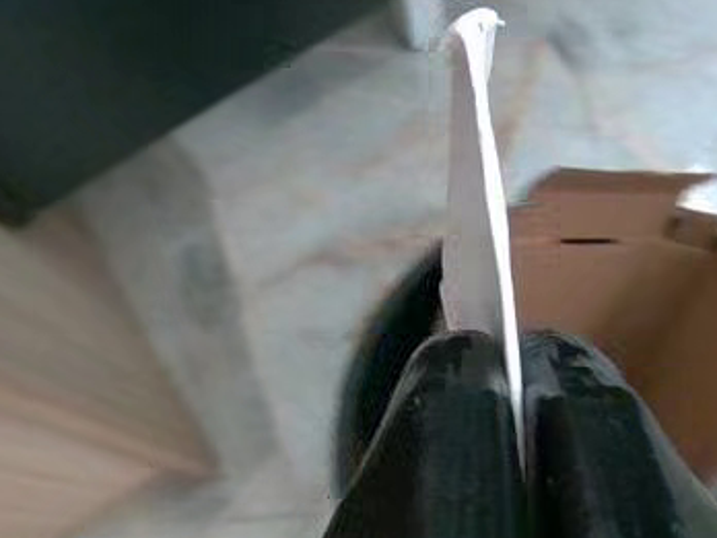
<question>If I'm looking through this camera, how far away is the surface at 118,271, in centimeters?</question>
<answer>approximately 83.8 centimeters</answer>
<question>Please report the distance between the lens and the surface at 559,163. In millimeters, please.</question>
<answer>approximately 802 millimeters</answer>
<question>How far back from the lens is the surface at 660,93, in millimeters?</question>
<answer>approximately 810 millimeters</answer>
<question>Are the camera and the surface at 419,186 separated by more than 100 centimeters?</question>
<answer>no</answer>
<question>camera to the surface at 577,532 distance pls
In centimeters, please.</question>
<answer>approximately 5.9 centimeters</answer>
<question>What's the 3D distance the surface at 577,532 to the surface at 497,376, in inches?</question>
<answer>approximately 0.8 inches</answer>
